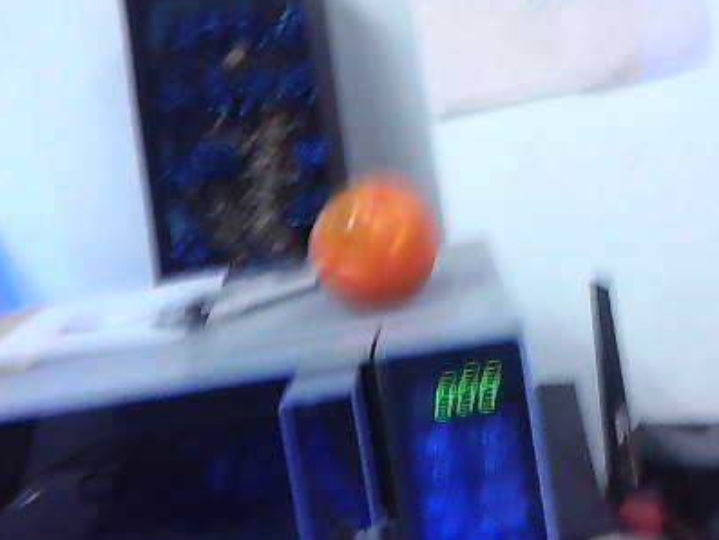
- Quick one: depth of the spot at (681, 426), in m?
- 0.701 m
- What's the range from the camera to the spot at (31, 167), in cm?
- 108.3 cm
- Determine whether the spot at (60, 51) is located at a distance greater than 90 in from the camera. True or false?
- False
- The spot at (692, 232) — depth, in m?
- 0.823 m
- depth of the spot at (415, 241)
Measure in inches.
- 19.0 in
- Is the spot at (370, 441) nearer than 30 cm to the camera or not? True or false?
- False
